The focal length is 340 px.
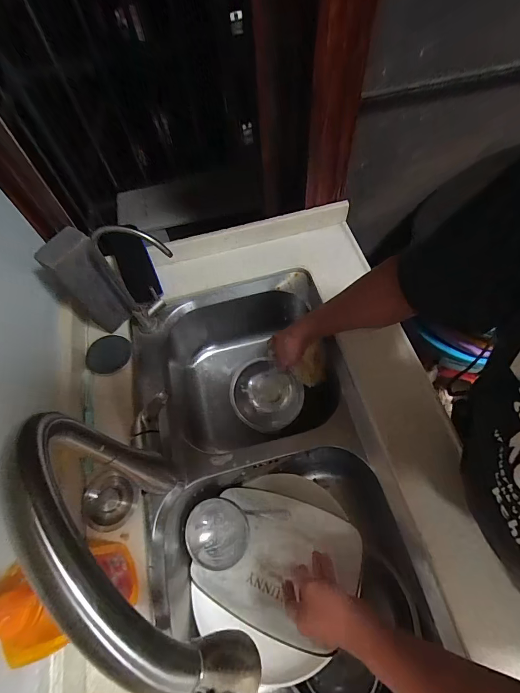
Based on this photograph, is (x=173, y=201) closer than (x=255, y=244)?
No

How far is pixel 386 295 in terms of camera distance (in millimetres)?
435

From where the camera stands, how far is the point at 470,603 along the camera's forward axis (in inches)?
18.02

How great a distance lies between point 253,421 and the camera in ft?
2.438

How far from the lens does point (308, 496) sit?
0.613 meters

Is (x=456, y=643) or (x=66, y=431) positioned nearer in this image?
(x=66, y=431)

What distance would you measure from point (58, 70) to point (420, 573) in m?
1.694

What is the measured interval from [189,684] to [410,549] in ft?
1.344

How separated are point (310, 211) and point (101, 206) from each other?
117.2 cm

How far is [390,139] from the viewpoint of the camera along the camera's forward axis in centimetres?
67.3

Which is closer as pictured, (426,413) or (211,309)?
(426,413)

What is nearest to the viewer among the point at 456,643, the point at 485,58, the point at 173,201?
the point at 456,643

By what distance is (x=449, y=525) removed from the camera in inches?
19.44

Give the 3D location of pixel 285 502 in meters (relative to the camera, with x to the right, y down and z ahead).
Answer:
(0.048, 0.289, 0.635)

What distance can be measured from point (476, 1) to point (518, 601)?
82.7 cm

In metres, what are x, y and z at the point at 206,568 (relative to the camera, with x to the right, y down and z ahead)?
(-0.096, 0.396, 0.610)

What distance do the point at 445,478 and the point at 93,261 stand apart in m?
0.649

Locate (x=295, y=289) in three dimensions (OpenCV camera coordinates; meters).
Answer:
(0.079, -0.126, 0.757)

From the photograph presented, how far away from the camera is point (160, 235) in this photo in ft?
4.566

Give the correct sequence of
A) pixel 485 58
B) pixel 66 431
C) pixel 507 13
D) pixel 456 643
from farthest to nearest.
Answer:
pixel 485 58 → pixel 507 13 → pixel 456 643 → pixel 66 431

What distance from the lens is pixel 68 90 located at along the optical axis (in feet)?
3.885

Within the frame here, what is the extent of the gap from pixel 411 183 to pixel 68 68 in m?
1.258

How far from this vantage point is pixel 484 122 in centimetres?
68.3
